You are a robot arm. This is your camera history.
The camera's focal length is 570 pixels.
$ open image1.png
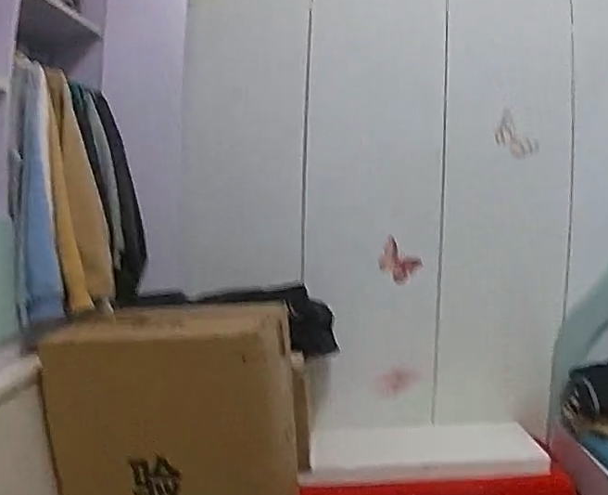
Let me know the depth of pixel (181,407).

Roughly 1.0 m.

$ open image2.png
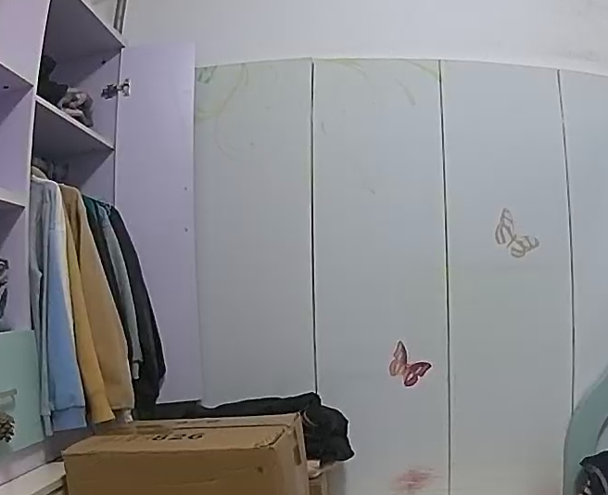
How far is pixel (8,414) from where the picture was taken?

It's 1.0 m away.

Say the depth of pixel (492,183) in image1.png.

Close to 1.6 m.

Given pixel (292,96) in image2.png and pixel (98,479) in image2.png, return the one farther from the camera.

Pixel (292,96) in image2.png is farther.

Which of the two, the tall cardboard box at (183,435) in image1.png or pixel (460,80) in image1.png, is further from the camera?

Pixel (460,80) in image1.png.

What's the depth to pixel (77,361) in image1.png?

Roughly 1.0 m.

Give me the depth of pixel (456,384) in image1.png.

Looks like 1.7 m.

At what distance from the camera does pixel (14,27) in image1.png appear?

Close to 1.1 m.

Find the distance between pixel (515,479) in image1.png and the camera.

Pixel (515,479) in image1.png sits about 1.3 m away.

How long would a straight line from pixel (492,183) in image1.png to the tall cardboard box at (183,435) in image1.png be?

The distance is about 1.2 m.

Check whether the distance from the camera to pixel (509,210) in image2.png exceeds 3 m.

no

